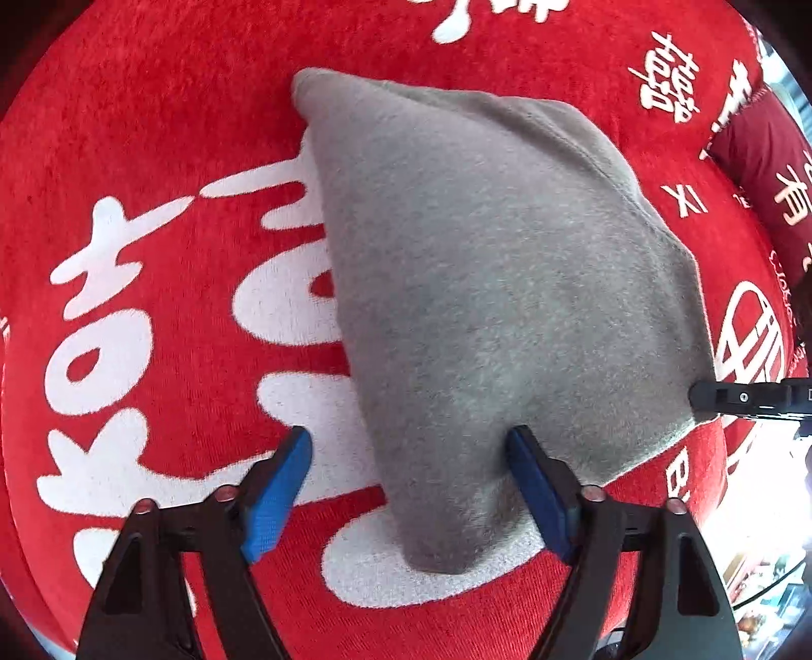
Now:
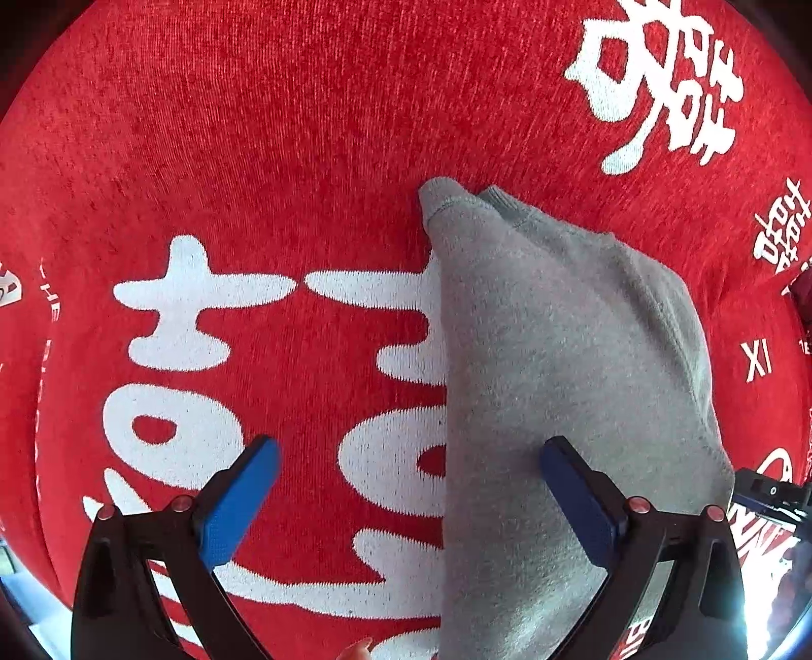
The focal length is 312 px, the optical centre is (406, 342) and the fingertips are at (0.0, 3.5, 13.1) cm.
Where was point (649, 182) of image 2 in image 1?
[489, 43]
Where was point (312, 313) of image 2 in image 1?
[207, 211]
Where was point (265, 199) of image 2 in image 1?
[164, 144]
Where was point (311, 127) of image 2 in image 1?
[191, 75]
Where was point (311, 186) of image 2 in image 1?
[199, 120]
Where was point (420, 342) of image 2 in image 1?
[300, 199]
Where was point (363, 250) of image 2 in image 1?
[246, 156]
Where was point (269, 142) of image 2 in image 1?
[162, 95]
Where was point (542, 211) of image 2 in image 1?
[396, 82]
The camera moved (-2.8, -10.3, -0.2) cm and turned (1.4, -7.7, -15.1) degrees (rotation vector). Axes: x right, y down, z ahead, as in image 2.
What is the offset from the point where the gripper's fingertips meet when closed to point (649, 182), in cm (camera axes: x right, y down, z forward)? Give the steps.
Same point in image 1: (489, 43)
Lens distortion: too large to triangulate
Depth by eye ≈ 15.9 cm
Right of the camera ≈ 18.5 cm
Down from the camera ≈ -12.2 cm
Offset = (right, down, depth) - fingertips = (18.5, -12.2, 15.9) - (0.0, 3.5, 13.1) = (18.5, -15.7, 2.8) cm
Would closing now pinch that exact spot? no
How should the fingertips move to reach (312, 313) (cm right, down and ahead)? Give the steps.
Same point in image 1: (207, 211)
Lens distortion: too large to triangulate
Depth by eye ≈ 19.7 cm
Right of the camera ≈ -6.1 cm
Down from the camera ≈ -1.9 cm
Offset = (right, down, depth) - fingertips = (-6.1, -1.9, 19.7) - (0.0, 3.5, 13.1) = (-6.1, -5.4, 6.6) cm
Would closing now pinch that exact spot? no
